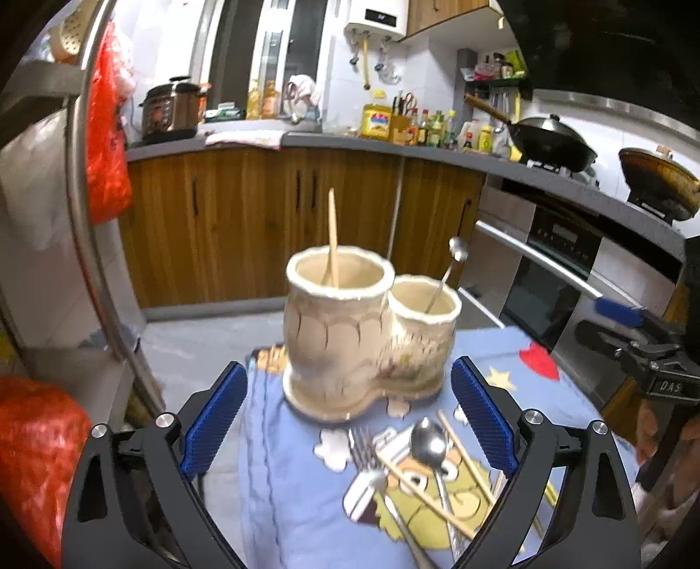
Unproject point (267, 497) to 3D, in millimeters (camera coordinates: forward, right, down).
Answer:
(167, -70, 173)

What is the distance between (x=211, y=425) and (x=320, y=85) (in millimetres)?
1803

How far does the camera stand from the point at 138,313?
3.115 feet

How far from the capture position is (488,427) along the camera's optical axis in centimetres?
7.2

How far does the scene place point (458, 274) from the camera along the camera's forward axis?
820 millimetres

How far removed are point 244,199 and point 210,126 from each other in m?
0.702

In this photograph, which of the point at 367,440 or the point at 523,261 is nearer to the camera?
the point at 367,440

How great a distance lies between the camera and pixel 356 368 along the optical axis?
207 millimetres

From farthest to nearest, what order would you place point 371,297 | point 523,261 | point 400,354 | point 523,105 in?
point 523,105 > point 523,261 > point 400,354 > point 371,297

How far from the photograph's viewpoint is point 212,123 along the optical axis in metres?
1.138

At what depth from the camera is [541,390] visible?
11.53 inches

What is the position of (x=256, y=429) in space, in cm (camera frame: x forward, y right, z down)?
(22.3, -9.1, 13.5)

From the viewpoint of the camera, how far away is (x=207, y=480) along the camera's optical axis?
0.529 metres

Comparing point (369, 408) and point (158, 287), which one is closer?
point (369, 408)

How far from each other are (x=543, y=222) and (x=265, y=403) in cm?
65.5

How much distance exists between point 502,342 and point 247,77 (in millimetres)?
1768

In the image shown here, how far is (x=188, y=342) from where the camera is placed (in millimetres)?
982

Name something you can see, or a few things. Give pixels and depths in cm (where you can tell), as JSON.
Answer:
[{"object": "wooden stick", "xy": [333, 237]}, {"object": "steel rack pole", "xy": [85, 244]}, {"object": "cream double ceramic holder", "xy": [337, 323], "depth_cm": 19.0}, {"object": "blue cartoon cloth", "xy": [271, 481], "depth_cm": 18.2}, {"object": "fork", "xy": [363, 442], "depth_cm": 23.5}, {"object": "metal spoon", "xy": [446, 272]}]
